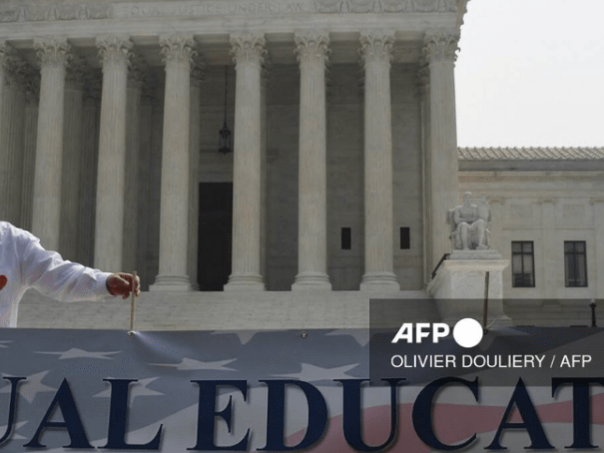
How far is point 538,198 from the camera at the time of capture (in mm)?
43657

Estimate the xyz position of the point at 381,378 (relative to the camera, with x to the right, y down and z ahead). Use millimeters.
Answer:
(430, 819, 5168)

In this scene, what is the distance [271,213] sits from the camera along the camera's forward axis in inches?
1484

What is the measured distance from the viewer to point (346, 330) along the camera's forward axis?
5.28 meters

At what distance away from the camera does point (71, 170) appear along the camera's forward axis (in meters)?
36.1

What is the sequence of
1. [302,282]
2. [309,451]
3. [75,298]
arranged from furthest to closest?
[302,282], [75,298], [309,451]

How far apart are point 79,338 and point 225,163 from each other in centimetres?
3356

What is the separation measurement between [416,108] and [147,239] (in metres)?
11.7

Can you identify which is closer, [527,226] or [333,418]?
[333,418]

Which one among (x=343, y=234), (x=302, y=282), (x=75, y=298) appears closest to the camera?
(x=75, y=298)

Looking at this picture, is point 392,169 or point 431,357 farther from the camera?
point 392,169

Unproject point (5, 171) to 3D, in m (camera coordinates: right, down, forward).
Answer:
(-10.64, -1.98, 34.81)

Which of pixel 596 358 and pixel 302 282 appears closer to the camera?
pixel 596 358

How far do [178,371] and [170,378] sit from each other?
0.06 metres

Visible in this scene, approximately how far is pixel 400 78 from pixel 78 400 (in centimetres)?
3338

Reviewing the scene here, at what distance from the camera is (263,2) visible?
3390cm

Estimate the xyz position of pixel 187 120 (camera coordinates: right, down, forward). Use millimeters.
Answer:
(-3991, -3692, 33709)

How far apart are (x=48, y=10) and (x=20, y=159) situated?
19.2 ft

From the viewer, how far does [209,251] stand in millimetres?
38704

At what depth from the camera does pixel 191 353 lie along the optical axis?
5292mm

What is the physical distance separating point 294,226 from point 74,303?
1121 cm

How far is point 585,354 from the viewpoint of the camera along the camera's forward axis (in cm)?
521

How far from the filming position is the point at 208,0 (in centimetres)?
3407
